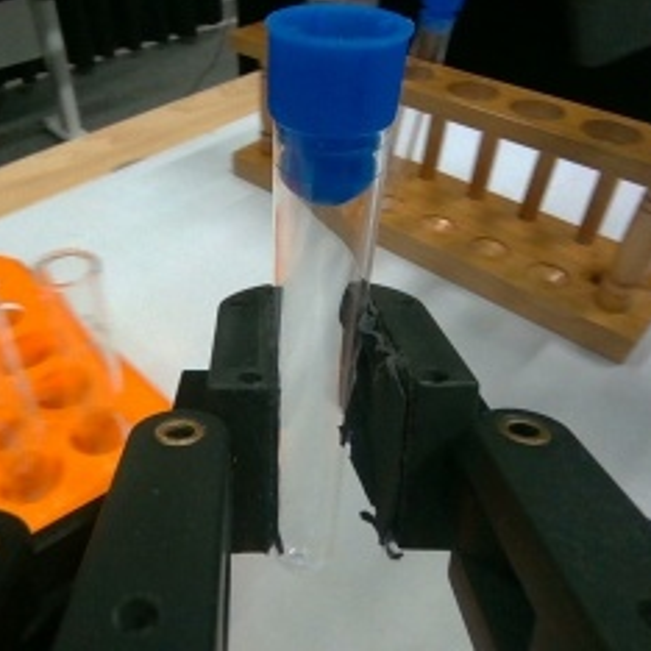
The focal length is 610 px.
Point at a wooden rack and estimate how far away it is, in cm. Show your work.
Position in the image: (585, 282)
Edges: (522, 314), (580, 108)
Size in the image = √((580 − 522)² + (314 − 108)²) = 214 px
Real size ≈ 9.0 cm
Distance from the camera = focal length × real size ÷ size in the image = 610 × 9.0 ÷ 214 = 25.7 cm
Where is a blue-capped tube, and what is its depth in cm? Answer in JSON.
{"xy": [338, 45], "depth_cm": 5.3}
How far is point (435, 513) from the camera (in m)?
0.081
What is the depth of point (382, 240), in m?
0.318
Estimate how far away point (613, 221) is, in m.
0.333
